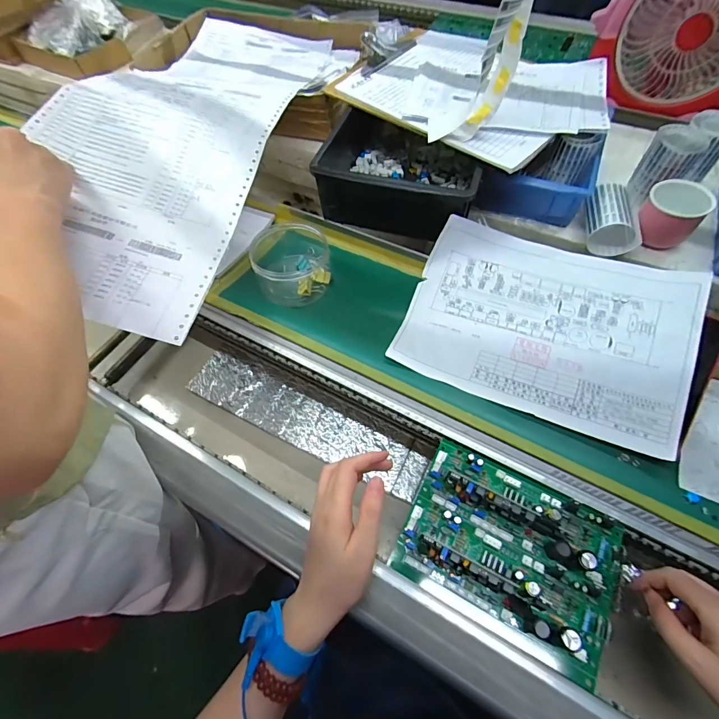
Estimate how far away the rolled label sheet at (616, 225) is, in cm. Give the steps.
Endpoints: (612, 183), (612, 257)
Actual span ≈ 9.0 cm
Span in pixels = 257 - 183 = 74 px
Focal length ≈ 370 px
Distance = focal length · actual span / span in pixels = 370 · 9.0 / 74 = 45.0 cm
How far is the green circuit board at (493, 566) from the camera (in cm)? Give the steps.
Endpoints: (410, 510), (612, 612)
Actual span ≈ 20.0 cm
Span in pixels = √((612 - 410)² + (612 - 510)²) = 226 px
Distance = focal length · actual span / span in pixels = 370 · 20.0 / 226 = 32.7 cm
